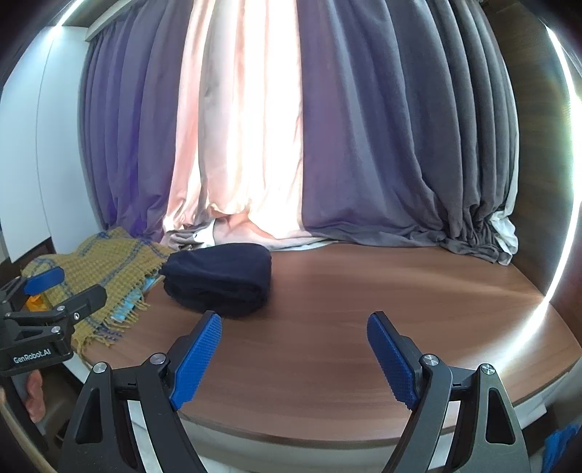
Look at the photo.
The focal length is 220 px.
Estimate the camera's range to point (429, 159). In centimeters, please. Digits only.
58.7
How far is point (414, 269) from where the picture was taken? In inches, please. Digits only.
23.3
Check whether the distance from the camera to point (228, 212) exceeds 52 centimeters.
Yep.
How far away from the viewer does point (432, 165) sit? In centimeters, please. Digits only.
58.4
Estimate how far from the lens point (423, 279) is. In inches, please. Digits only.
21.6
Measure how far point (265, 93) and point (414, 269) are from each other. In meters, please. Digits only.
0.674
